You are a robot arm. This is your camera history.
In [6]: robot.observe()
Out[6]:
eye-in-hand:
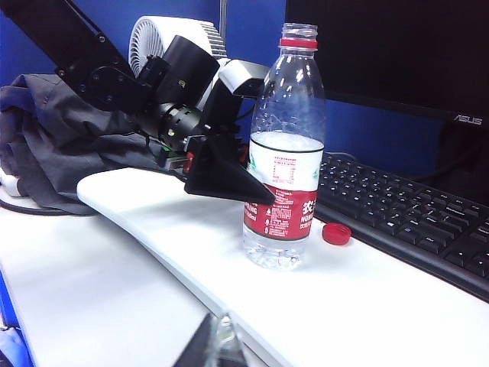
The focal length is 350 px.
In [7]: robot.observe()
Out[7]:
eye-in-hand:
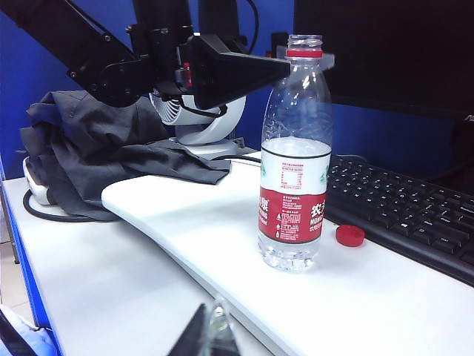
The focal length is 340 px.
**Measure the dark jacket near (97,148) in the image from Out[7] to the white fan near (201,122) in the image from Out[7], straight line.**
roughly 25.1 cm

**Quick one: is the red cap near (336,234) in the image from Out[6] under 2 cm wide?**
no

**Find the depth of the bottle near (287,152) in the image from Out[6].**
29.8 cm or so.

